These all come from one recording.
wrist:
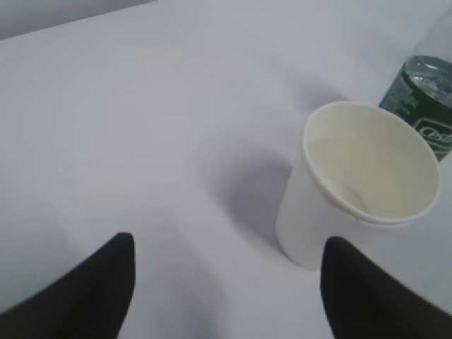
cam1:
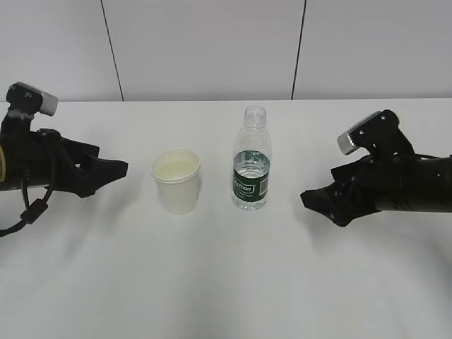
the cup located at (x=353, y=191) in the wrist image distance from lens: 23.4 cm.
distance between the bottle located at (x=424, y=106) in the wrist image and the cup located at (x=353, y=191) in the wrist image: 7.3 cm.
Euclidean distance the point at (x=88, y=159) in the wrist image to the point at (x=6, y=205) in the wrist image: 5.9 cm.
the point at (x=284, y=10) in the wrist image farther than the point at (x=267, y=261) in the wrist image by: 22.0 cm.
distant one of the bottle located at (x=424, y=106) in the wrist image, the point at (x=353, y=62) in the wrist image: The point at (x=353, y=62) in the wrist image.
